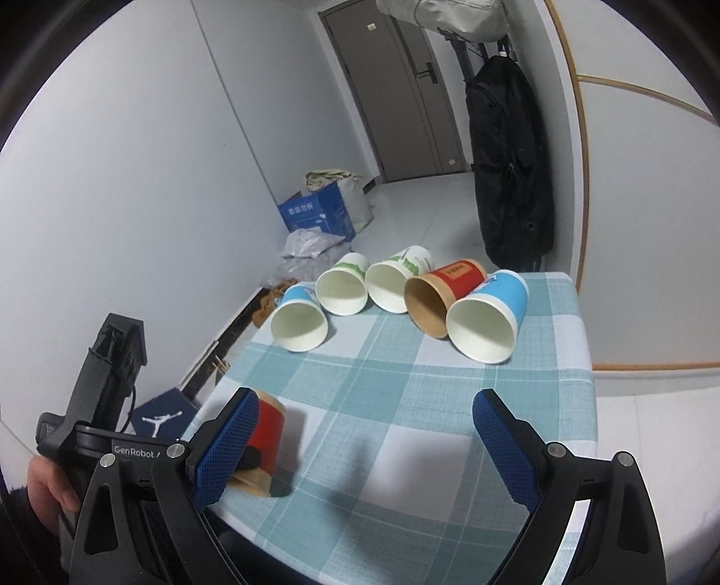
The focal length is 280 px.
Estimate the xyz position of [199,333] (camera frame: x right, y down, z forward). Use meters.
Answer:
(-0.741, 0.093, 1.064)

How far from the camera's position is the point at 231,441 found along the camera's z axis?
8.1cm

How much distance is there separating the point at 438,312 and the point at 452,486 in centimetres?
20.1

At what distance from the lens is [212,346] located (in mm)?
1109

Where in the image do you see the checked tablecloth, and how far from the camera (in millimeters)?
(405, 383), 267 millimeters

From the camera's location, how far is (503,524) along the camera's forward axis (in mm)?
134

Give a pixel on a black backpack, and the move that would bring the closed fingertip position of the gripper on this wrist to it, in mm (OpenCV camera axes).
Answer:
(509, 162), offset (251, -303, 266)

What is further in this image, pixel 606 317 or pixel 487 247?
pixel 487 247

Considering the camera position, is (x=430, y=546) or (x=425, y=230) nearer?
(x=430, y=546)

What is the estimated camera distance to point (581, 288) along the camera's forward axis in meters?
0.36

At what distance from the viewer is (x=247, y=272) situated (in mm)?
1300

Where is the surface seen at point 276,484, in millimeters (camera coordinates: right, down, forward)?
(-85, 160, 212)

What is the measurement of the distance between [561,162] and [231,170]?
1.39m

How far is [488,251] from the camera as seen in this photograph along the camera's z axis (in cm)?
58.1

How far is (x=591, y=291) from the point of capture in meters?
0.36

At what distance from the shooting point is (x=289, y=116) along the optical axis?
1456 millimetres

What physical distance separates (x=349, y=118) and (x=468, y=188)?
4.293ft

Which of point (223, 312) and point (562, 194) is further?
point (223, 312)

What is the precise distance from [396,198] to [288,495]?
219.7 cm
